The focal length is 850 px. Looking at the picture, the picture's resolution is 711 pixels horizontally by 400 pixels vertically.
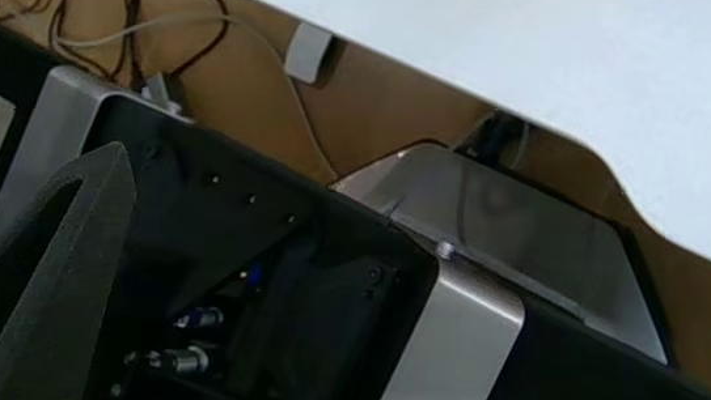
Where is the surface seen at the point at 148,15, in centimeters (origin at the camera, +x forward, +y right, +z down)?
(96.3, -23.3, -21.0)

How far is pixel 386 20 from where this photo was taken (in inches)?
18.70

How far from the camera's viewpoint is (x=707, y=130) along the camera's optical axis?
1.288ft

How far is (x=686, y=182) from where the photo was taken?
39.3 centimetres

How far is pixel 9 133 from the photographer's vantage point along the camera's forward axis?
52.2 centimetres

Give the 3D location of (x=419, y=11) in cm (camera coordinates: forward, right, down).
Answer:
(46.7, 3.6, -10.4)

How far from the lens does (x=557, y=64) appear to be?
428mm

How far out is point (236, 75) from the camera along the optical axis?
91.1cm

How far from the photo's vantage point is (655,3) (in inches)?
16.22

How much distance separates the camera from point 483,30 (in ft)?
1.473

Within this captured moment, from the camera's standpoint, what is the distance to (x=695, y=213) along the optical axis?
39.0 cm

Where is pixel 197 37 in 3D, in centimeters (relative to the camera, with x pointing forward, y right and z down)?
(92.6, -17.2, -17.7)
